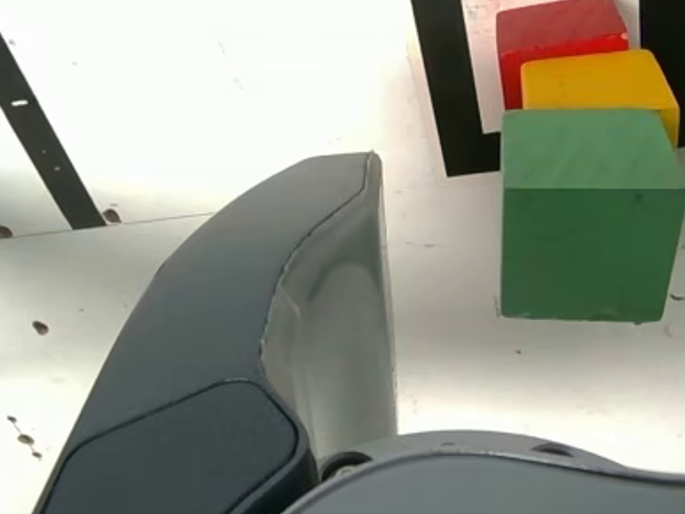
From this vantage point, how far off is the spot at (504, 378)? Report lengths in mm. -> 361mm
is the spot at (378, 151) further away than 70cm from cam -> No
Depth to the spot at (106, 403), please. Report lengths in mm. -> 77mm
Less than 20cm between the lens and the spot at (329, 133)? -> No
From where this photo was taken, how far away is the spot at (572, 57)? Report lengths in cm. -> 21.1cm
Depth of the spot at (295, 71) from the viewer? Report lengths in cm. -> 27.4cm
